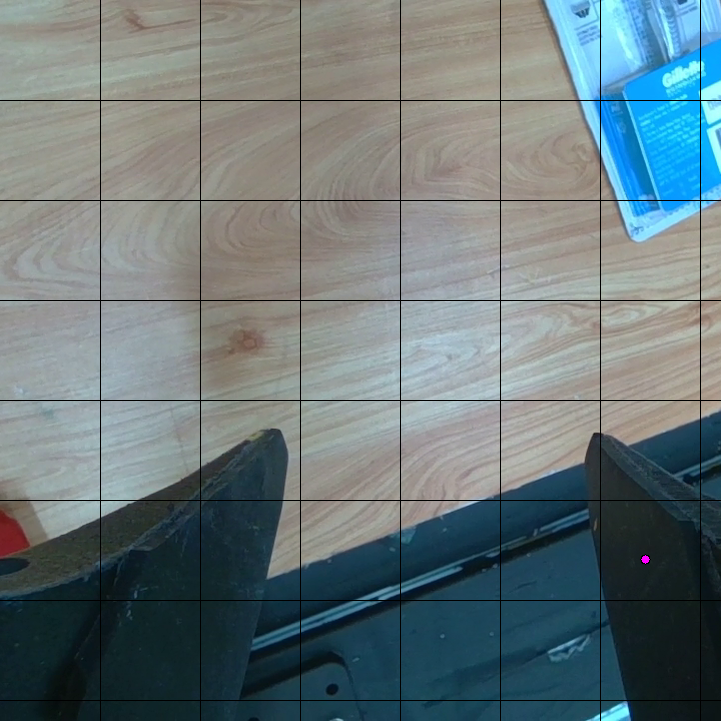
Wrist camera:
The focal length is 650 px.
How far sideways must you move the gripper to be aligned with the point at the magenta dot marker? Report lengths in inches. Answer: 1.4 right
